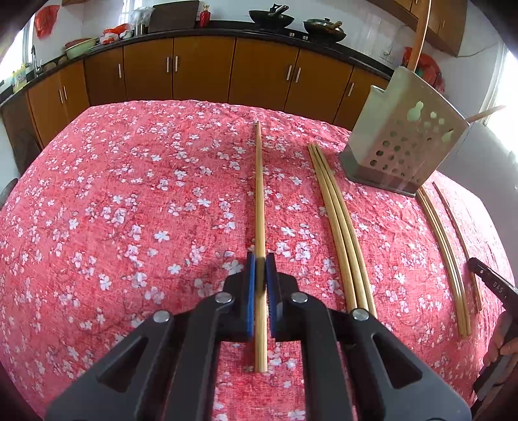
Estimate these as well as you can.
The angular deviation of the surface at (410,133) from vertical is 4°.
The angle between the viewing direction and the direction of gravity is 40°.
